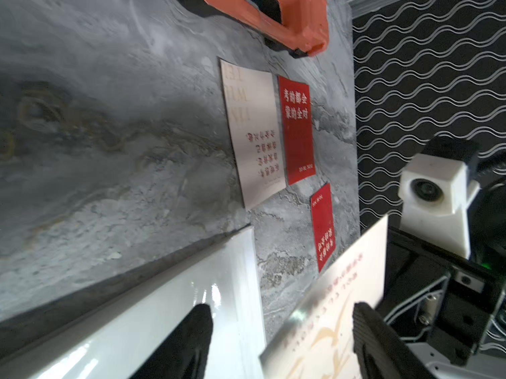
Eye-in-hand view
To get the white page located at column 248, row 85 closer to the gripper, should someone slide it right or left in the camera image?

right

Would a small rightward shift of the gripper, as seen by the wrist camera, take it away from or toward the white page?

away from

